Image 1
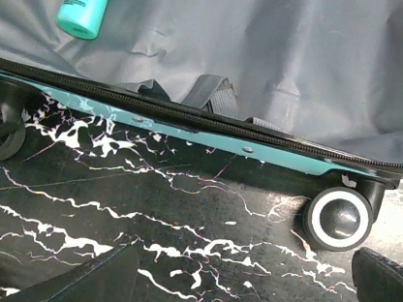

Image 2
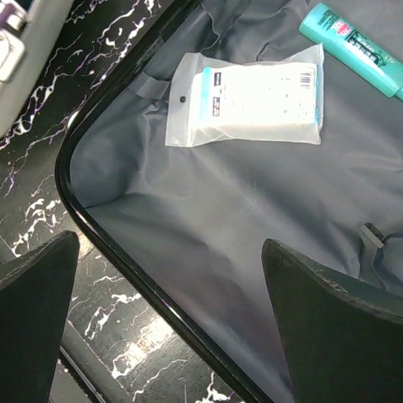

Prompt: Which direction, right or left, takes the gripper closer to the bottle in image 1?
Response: left

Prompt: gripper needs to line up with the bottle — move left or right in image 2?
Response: right

